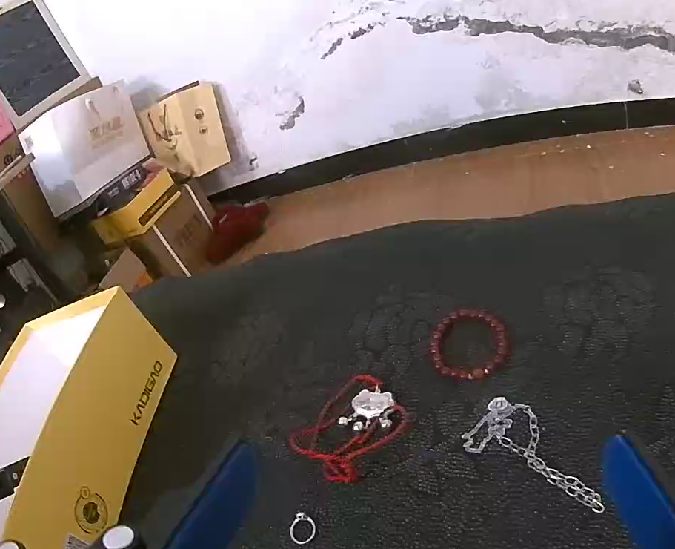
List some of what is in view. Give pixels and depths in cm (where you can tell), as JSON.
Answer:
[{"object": "silver pendant", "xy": [356, 420], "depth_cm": 31.7}, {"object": "silver chain", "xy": [524, 444]}, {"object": "red bead bracelet", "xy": [470, 344]}, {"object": "small ring", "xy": [302, 528]}]

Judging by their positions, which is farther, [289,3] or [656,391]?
[289,3]

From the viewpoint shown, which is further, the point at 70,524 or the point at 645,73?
the point at 645,73

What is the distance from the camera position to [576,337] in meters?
0.287

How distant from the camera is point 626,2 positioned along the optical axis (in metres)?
1.032

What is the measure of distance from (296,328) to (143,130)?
1.599 m

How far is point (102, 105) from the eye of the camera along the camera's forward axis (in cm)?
138.8

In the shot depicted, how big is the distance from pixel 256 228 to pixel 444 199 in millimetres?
708

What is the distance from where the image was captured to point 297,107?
5.306ft

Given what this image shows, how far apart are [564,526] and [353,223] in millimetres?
1315

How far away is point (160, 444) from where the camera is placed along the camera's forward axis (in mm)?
388

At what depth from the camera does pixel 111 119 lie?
1448 mm

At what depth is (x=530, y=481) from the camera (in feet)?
0.741

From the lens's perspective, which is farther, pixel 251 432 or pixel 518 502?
pixel 251 432

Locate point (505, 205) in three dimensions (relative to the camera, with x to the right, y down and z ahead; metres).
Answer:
(0.473, -0.205, 1.224)

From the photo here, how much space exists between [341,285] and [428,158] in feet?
4.204

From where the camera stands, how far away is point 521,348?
30.2 cm

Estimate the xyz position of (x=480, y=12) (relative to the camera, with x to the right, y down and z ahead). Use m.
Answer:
(0.407, -0.851, 1.229)
